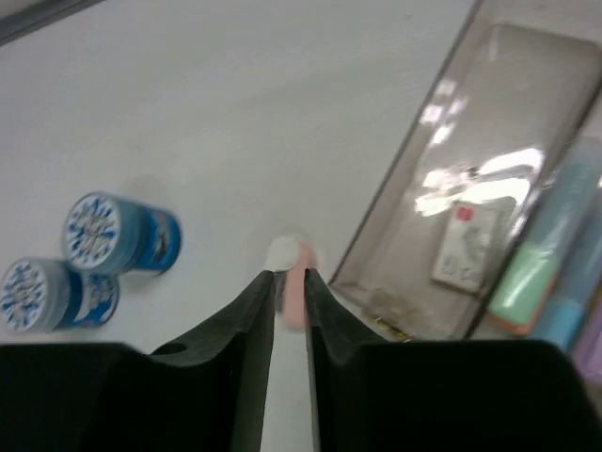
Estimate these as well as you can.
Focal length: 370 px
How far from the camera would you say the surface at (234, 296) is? about 0.313 m
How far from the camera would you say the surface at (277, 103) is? about 0.328 m
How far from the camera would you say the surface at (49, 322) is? about 0.301 m
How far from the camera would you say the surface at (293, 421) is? about 0.280 m
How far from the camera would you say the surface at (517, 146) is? about 0.253 m
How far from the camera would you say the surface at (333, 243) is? about 0.291 m
